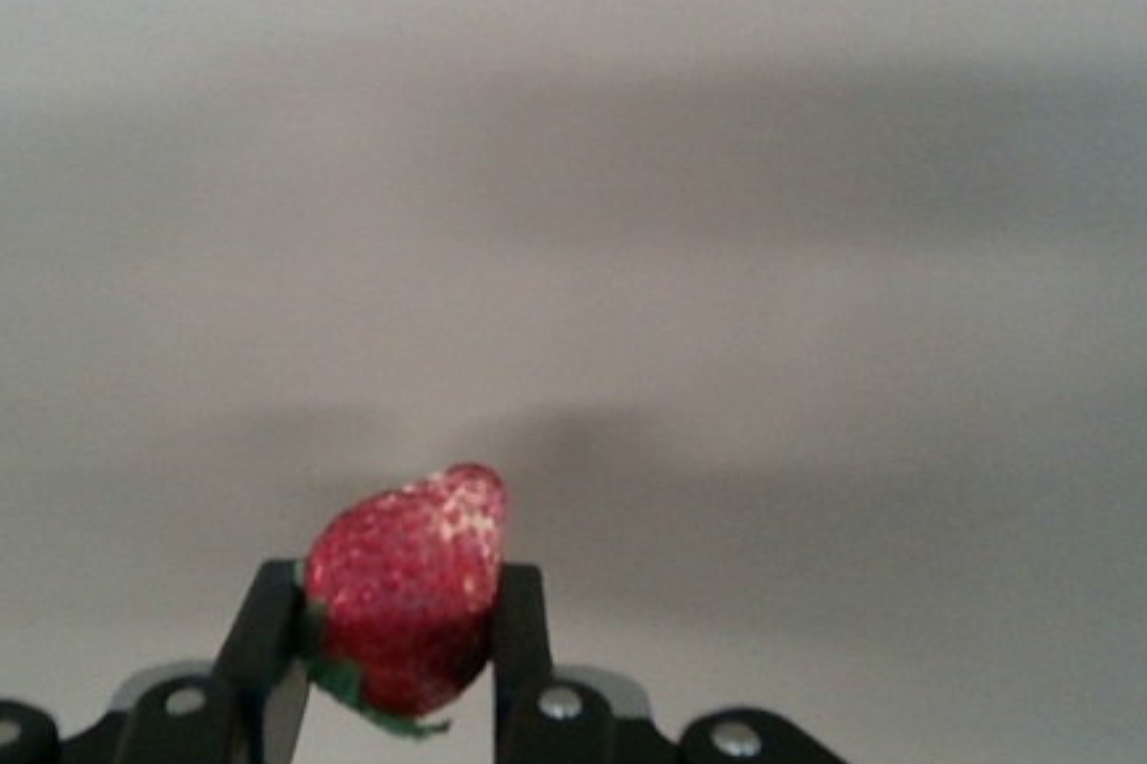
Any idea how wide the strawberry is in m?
0.026 m

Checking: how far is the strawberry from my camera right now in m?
0.133 m

